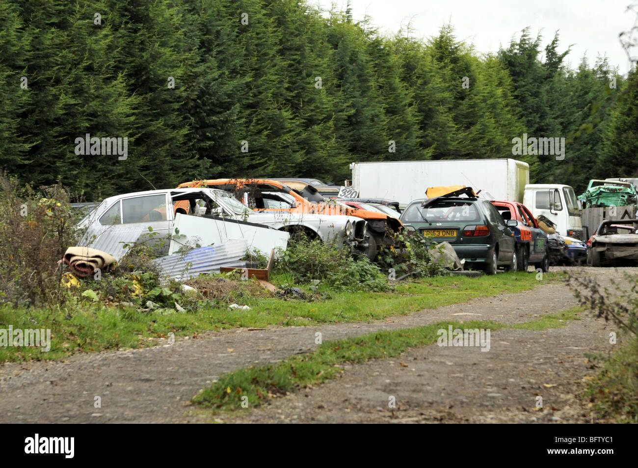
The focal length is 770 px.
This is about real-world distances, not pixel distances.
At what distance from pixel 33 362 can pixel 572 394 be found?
15.7ft

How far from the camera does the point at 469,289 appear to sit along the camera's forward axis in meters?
14.5

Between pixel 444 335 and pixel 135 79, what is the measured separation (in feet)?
71.7

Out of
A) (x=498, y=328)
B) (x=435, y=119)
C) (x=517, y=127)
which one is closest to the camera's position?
(x=498, y=328)

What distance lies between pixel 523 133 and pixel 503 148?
5.70 meters

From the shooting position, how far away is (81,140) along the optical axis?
923 inches

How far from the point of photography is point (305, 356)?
6.92 m

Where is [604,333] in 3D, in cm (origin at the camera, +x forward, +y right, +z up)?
(891, 331, -115)

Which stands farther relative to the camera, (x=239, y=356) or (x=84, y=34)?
(x=84, y=34)

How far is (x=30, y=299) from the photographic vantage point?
29.1 ft

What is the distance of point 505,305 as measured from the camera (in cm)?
1224

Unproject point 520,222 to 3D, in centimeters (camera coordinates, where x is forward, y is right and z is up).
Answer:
(1973, 518, 30)

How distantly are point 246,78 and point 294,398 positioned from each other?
2705cm

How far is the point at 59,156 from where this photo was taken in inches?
934

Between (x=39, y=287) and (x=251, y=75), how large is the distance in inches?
972

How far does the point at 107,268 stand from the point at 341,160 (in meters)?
28.3

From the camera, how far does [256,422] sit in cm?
502

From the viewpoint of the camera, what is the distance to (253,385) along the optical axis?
5723 mm

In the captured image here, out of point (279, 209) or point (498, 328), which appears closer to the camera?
point (498, 328)

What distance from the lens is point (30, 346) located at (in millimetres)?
7531

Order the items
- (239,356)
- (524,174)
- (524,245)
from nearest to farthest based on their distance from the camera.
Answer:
(239,356)
(524,245)
(524,174)

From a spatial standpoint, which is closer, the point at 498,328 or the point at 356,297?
the point at 498,328

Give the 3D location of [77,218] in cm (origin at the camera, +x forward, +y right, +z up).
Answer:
(1148, -360, 23)
